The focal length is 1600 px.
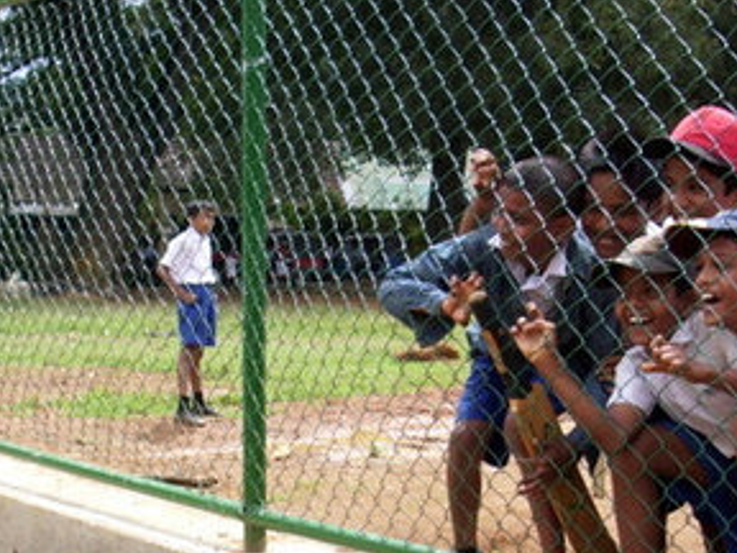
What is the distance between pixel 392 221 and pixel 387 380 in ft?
6.47

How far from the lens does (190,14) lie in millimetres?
4318

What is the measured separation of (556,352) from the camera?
9.94 feet

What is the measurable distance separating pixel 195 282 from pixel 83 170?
0.65 meters

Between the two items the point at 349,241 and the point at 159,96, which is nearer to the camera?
the point at 349,241

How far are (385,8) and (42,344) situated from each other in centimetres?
209

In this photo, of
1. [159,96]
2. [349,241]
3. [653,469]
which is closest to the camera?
[653,469]

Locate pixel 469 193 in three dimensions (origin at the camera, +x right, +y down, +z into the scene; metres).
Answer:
(0.22, -0.18, 3.41)

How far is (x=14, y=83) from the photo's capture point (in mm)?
5372

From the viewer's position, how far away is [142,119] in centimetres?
475

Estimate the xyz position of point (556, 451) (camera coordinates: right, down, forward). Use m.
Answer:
(0.38, 0.35, 3.19)

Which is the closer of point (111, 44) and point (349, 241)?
point (349, 241)

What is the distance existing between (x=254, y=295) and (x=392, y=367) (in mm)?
1239

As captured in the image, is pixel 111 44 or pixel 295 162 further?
pixel 111 44

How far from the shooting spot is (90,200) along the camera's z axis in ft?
17.0

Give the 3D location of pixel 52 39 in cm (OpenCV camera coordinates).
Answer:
(-98, -73, 503)

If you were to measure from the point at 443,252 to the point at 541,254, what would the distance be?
0.27 metres

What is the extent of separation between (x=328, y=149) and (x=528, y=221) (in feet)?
2.31

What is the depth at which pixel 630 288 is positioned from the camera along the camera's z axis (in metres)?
3.01

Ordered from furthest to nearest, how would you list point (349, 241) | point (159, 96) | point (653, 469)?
point (159, 96) → point (349, 241) → point (653, 469)

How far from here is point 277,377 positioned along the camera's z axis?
14.2 feet

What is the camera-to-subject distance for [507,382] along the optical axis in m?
3.32

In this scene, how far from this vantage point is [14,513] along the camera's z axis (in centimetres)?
447
